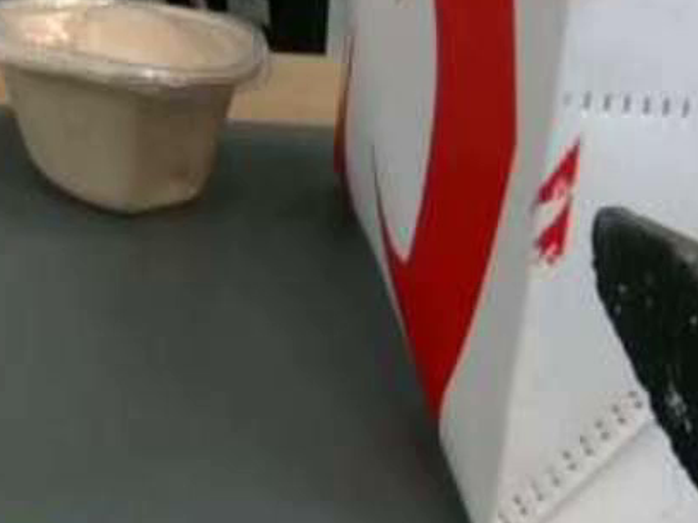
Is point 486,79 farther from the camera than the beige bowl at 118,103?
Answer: No.
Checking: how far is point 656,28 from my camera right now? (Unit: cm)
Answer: 19.7
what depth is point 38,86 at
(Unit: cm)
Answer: 38.4
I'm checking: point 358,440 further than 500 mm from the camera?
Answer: No.
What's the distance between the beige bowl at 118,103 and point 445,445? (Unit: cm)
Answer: 20.5
